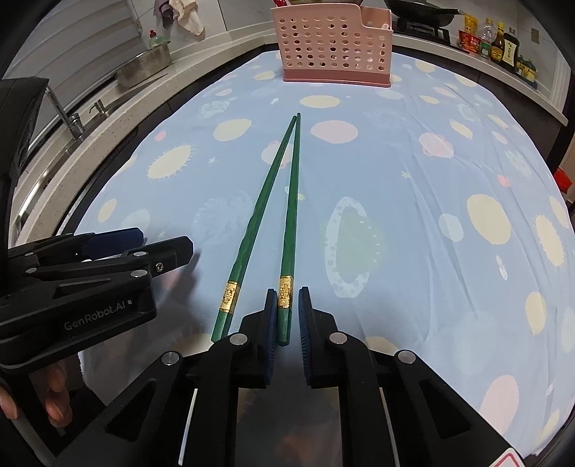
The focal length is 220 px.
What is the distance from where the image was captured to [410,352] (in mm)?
66

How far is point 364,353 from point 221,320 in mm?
86

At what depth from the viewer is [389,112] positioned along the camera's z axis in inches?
8.59

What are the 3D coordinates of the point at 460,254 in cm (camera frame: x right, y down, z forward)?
(11.8, 0.9, 12.0)

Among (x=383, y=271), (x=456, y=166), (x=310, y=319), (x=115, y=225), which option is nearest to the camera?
(x=310, y=319)

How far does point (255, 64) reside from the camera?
417 mm

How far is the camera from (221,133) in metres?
0.237

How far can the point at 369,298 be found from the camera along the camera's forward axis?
4.66 inches

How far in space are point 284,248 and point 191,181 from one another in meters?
0.125

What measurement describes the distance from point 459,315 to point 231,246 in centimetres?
15.7

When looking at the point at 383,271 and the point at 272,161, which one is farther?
the point at 272,161

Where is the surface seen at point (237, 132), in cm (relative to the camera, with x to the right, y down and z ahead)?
(-6.0, -12.5, 23.1)

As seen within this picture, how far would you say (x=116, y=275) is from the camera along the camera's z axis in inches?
2.57

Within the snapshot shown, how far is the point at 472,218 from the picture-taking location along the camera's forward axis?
13.2cm

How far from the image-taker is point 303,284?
0.423ft

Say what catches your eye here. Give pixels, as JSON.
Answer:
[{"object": "pan", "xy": [420, 14]}, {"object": "steel bowl", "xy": [143, 68]}, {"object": "pink perforated utensil basket", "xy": [332, 49]}]

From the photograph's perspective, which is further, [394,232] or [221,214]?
[221,214]

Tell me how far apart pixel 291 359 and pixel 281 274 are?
0.166 ft
